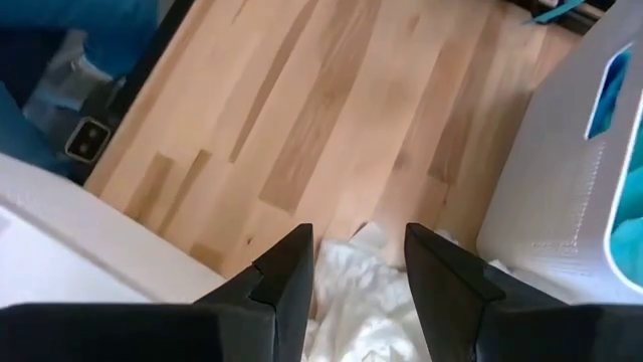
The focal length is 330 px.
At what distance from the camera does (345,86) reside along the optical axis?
1.379 feet

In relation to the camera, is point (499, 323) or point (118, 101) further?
point (118, 101)

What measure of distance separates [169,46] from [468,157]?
40.6 cm

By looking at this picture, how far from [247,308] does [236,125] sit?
36.5 cm

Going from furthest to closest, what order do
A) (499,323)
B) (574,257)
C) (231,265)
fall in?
(231,265), (574,257), (499,323)

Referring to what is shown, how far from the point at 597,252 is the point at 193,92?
1.361 ft

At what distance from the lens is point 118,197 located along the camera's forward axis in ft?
1.207

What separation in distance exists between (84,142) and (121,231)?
0.131 metres

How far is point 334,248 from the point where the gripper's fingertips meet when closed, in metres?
0.254

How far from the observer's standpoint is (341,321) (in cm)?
30.2

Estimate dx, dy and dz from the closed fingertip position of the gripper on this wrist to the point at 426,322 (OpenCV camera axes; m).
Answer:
(0.016, 0.019, -0.023)

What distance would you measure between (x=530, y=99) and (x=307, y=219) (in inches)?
13.16

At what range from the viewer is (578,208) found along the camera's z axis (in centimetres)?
23.1

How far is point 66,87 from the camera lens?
112.9 cm

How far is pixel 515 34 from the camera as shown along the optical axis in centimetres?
46.1

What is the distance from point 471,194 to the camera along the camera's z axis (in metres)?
0.414

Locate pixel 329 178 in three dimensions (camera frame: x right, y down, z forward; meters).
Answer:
(0.004, -0.005, 0.399)

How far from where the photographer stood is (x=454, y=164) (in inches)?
16.48

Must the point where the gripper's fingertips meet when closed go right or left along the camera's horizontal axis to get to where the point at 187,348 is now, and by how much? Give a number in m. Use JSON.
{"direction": "left", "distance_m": 0.026}

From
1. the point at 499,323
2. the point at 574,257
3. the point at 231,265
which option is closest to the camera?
the point at 499,323

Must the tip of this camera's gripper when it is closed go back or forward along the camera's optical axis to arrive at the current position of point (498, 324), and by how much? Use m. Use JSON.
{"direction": "back", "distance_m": 0.054}

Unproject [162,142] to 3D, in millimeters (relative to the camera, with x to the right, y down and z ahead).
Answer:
(-194, -48, 384)

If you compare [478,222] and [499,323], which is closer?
[499,323]

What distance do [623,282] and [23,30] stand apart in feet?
3.477

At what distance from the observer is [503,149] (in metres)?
0.429

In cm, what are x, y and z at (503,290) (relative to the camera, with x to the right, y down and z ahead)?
(3.5, 2.1, 6.3)

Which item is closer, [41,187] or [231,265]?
[41,187]
